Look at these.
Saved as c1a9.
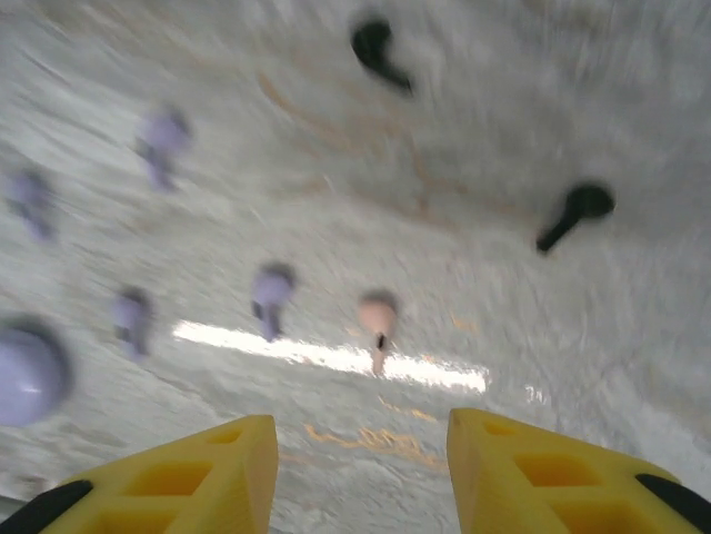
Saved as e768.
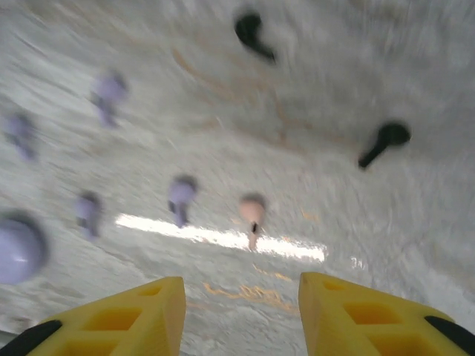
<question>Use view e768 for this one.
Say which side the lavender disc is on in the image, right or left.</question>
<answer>left</answer>
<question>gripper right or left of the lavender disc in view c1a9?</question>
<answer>right</answer>
